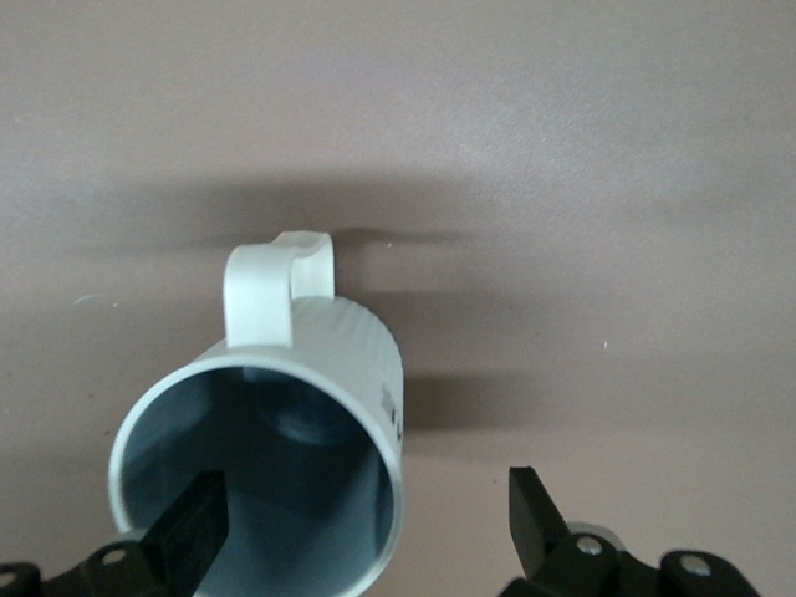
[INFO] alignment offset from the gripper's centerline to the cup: 3.9 cm left / 0.5 cm up
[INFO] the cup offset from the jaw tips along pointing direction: 5.8 cm
